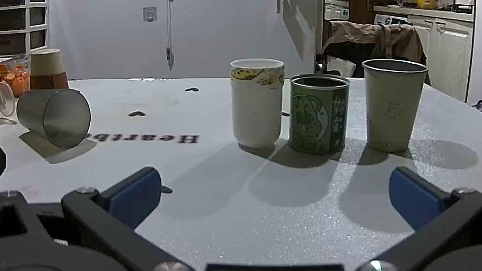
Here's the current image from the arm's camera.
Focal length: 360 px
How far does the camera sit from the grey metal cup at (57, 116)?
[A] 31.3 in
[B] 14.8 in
B

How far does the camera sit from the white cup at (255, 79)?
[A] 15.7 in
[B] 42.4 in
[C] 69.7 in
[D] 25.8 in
A

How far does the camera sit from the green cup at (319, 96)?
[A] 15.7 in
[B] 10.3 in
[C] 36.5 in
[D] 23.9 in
A

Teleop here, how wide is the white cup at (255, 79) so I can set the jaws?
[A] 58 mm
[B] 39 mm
A

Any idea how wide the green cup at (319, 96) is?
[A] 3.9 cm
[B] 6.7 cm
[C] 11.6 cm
B

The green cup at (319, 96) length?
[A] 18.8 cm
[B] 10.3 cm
B

